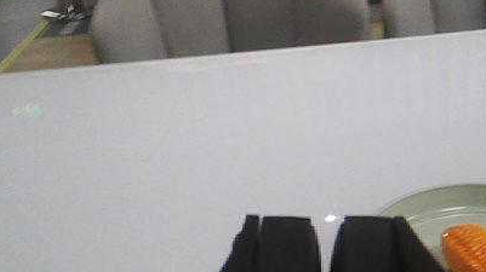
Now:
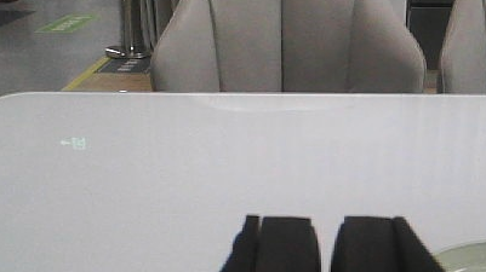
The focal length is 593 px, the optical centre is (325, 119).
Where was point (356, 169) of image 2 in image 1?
[310, 127]
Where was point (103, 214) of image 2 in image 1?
[63, 203]
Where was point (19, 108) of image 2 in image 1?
out of view
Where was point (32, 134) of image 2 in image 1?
out of view
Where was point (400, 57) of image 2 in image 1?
[343, 3]
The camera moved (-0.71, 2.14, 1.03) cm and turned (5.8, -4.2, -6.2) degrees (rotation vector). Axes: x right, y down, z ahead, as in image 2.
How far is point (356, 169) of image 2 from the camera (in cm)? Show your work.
Same point in image 1: (310, 127)
Lens distortion: small
Without the rotation = (310, 127) rotated by (-5.8, 4.2, 6.2) degrees = (349, 188)
Parallax in y = 188 − 169 = 19 px
Pixels from centre = 188 − 119 = 69 px
Depth = (focal length × move down − pixels from centre × move ahead) ÷ parallax = (593 × 2.14 − 69 × 1.03) ÷ 19 = (1269.02 − 71.07) ÷ 19 = 1197.95 ÷ 19 = 63.1 cm
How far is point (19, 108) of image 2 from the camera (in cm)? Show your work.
Same point in image 1: out of view, so can't triangulate
Depth ≈ 78.0 cm
